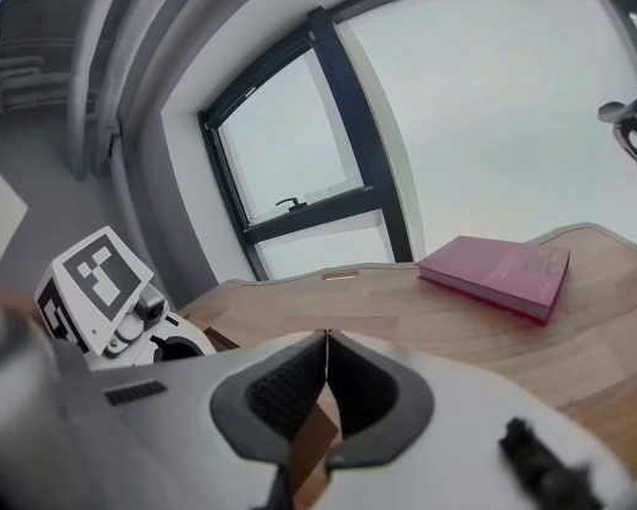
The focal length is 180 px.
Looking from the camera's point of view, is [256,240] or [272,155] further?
[256,240]

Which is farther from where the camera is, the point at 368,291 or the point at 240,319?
the point at 240,319

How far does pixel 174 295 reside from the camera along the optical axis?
1.28 meters

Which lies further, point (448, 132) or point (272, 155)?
point (272, 155)

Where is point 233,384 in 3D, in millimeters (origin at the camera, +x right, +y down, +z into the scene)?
(-29, 45, 54)

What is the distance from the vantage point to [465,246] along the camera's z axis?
321 mm

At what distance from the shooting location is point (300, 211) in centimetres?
90.9

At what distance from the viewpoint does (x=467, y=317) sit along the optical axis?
21.2 centimetres

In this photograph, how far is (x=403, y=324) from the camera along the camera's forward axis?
0.847 ft

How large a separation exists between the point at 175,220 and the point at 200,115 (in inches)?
28.07

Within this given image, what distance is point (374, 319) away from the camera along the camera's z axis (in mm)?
294

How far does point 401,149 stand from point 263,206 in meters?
0.82

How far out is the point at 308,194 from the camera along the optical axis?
905mm

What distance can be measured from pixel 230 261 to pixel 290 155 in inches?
27.68

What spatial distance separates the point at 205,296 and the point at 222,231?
424mm

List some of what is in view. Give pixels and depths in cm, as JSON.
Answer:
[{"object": "pink book", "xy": [496, 273], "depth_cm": 21.4}]

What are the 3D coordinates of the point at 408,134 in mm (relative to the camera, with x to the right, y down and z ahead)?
(358, -478, 595)

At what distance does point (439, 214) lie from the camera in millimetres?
672
